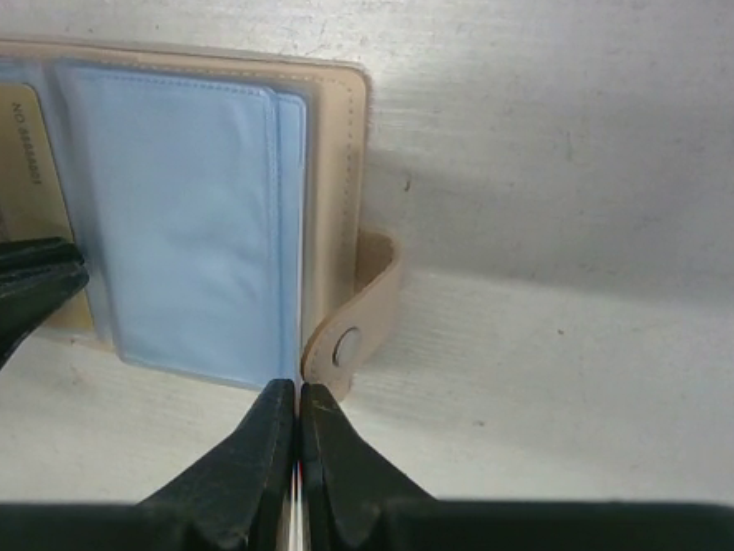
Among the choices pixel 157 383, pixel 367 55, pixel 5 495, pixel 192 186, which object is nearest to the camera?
pixel 367 55

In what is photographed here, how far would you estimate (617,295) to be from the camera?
0.566 feet

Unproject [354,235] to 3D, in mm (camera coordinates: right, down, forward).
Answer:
(-4, -11, 178)

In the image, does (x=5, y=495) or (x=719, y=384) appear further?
(x=5, y=495)

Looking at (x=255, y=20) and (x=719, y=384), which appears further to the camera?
(x=719, y=384)

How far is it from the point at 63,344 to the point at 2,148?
79 mm

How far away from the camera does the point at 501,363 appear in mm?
191

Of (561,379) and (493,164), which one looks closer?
(493,164)

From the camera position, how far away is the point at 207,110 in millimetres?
168

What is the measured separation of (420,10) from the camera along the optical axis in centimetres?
14.8

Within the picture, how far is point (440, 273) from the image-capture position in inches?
7.10

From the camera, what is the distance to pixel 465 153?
0.162m

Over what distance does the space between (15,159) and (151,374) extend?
0.282 feet

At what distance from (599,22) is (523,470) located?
0.438ft

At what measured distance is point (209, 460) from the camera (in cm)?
9.2

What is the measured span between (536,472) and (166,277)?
0.431ft

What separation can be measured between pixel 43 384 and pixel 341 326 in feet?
0.510

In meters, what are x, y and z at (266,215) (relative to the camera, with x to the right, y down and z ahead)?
(-0.027, -0.016, 0.175)

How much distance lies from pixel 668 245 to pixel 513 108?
0.166 ft

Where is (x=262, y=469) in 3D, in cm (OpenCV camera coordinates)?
(-1.5, 2.7, 8.9)

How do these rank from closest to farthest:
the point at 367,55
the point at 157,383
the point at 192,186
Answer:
the point at 367,55 < the point at 192,186 < the point at 157,383

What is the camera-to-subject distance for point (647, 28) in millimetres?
141

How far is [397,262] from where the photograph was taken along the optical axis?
174 millimetres
